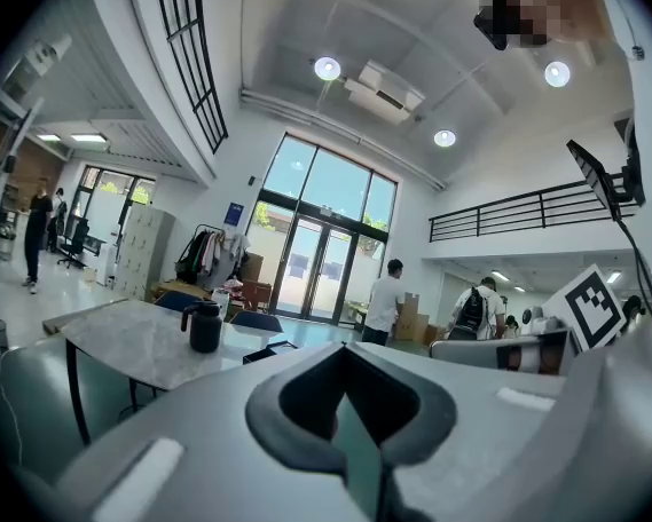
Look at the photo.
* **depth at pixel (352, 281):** 4.15 m
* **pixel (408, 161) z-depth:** 3.78 m
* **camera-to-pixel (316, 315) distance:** 3.95 m
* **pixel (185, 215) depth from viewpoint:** 2.88 m
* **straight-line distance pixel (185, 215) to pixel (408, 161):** 5.25 m
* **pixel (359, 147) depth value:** 3.86 m
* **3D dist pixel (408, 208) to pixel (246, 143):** 4.28 m
